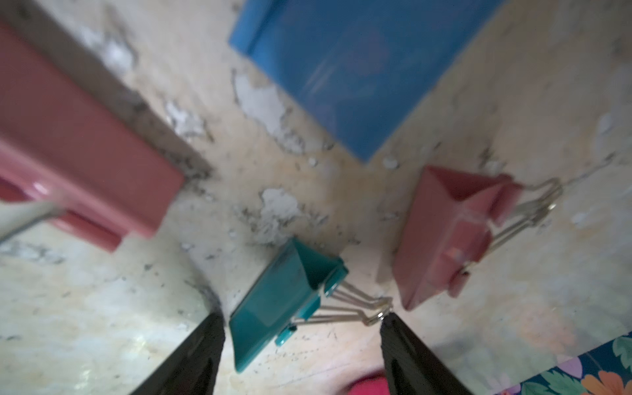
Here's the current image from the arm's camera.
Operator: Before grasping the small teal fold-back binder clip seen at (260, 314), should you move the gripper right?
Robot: no
